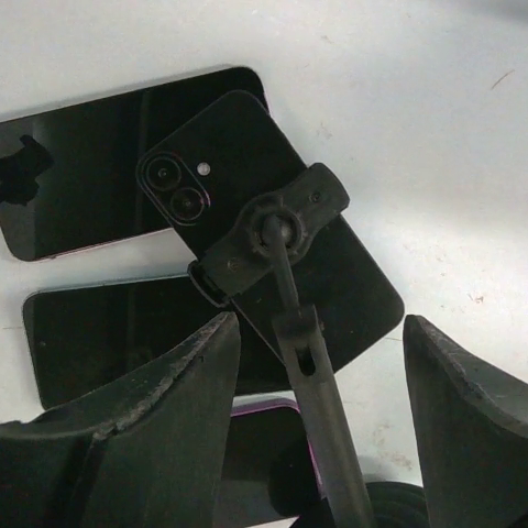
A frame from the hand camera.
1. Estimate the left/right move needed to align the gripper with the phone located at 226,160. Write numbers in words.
Left forty-seven millimetres
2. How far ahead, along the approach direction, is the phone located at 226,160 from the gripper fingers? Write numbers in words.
One hundred twelve millimetres
